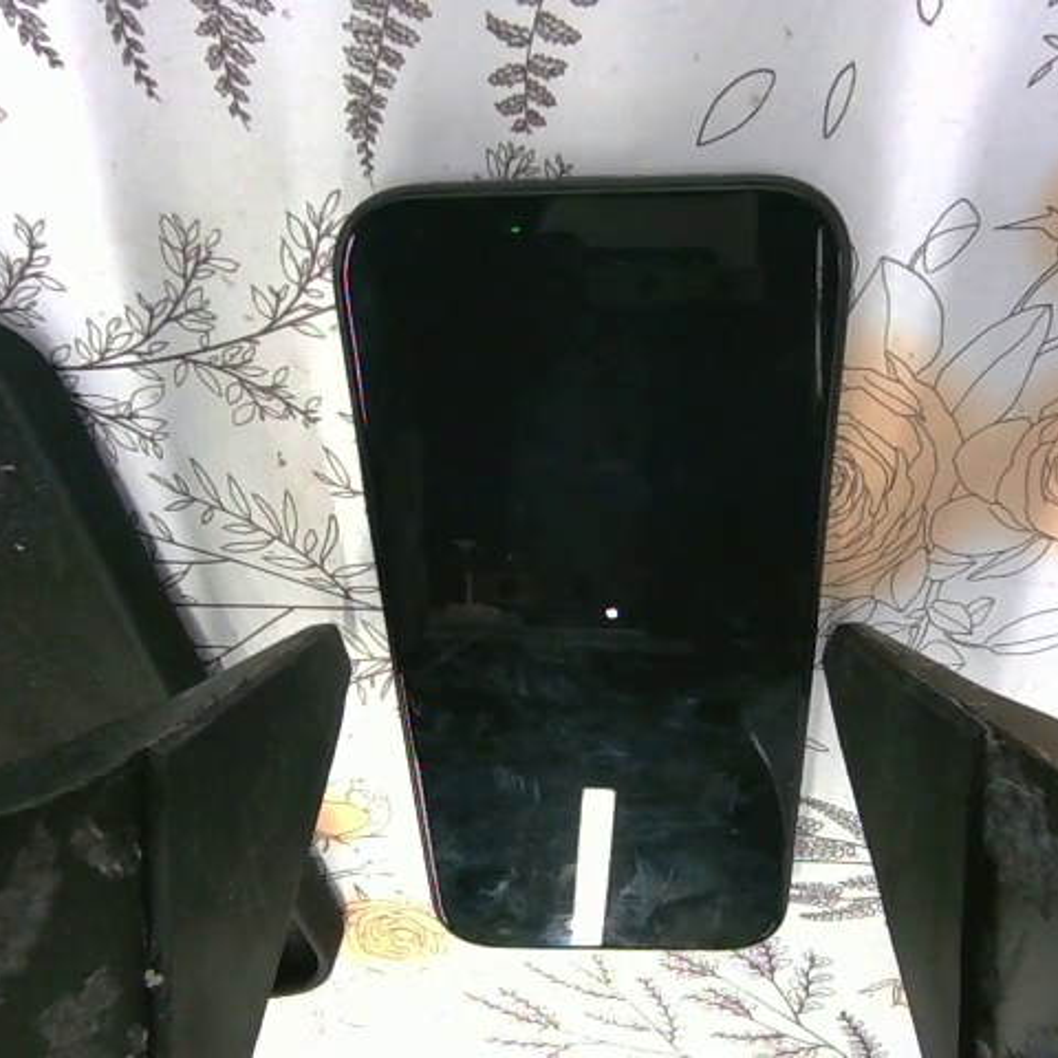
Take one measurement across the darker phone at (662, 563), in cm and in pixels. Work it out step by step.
Real size ~ 7.1 cm
Endpoints: (378, 563), (818, 563)
Apparent size = 818 - 378 = 440 px
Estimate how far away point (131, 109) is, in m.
0.12
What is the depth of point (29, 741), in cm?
16.9
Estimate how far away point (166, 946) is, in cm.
8.8
